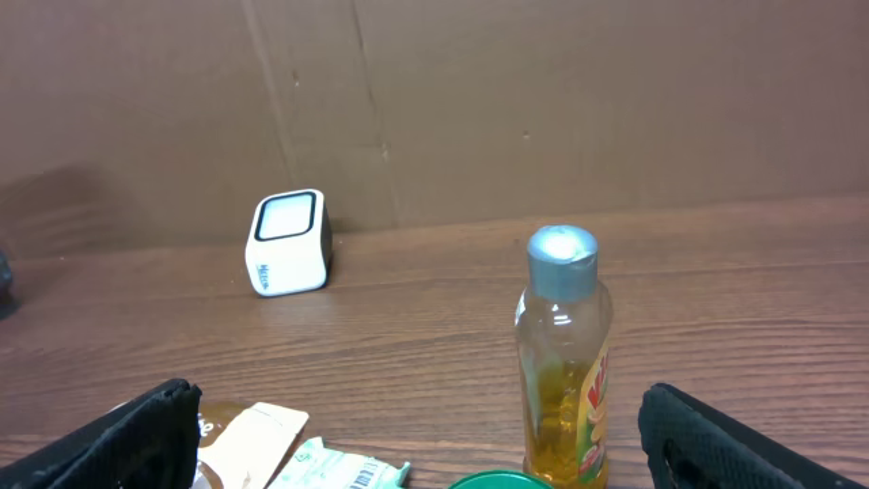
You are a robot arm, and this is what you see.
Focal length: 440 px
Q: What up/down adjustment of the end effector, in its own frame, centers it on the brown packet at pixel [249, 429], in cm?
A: 18.0 cm down
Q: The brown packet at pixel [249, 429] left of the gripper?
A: Yes
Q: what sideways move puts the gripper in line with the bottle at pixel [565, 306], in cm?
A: 6.0 cm to the right
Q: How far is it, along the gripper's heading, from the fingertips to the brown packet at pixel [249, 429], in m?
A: Approximately 0.156 m
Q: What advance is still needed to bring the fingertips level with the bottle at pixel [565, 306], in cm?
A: Approximately 9.6 cm
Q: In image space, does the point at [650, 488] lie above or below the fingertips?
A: Below
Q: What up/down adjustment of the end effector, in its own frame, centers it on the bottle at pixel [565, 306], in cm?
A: 3.6 cm down
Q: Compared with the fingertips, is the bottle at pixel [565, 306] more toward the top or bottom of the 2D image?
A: Top
